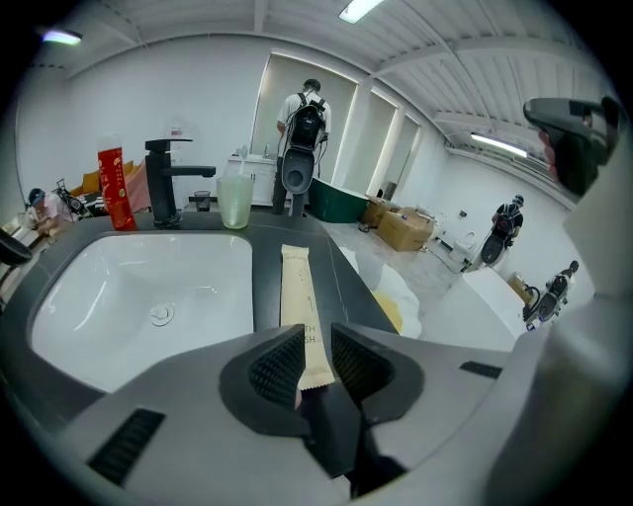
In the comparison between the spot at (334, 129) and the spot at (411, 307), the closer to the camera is the spot at (411, 307).
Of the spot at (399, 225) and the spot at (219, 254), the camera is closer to the spot at (219, 254).
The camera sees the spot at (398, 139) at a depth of 2.66 meters.
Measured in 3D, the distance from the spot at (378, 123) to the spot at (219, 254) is 3.65 meters.
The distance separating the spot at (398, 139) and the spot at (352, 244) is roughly 2.81 meters.
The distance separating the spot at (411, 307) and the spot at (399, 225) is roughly 1.71 meters.
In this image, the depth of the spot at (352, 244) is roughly 2.16 meters.
